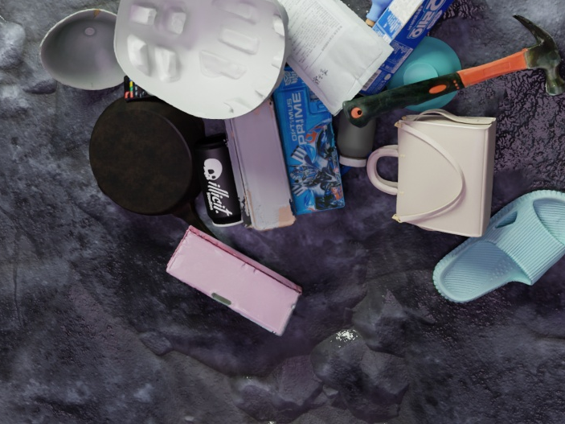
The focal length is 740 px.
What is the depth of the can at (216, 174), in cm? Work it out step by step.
Edge pixels: (207, 136), (227, 226)
Actual size ≈ 15.8 cm
Size in pixels = √((227 - 207)² + (226 - 136)²) = 92 px
Depth = focal length · actual size / size in pixels = 740 · 15.8 / 92 = 127.1 cm
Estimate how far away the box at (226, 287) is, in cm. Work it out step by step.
Edge pixels: (176, 247), (291, 313)
Actual size ≈ 23.0 cm
Size in pixels = √((291 - 176)² + (313 - 247)²) = 133 px
Depth = focal length · actual size / size in pixels = 740 · 23.0 / 133 = 128.0 cm
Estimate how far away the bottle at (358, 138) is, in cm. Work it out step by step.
Edge pixels: (342, 112), (342, 165)
Actual size ≈ 8.6 cm
Size in pixels = 165 - 112 = 53 px
Depth = focal length · actual size / size in pixels = 740 · 8.6 / 53 = 120.1 cm
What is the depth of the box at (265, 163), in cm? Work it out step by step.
Edge pixels: (248, 112), (271, 229)
Actual size ≈ 19.2 cm
Size in pixels = √((271 - 248)² + (229 - 112)²) = 119 px
Depth = focal length · actual size / size in pixels = 740 · 19.2 / 119 = 119.4 cm
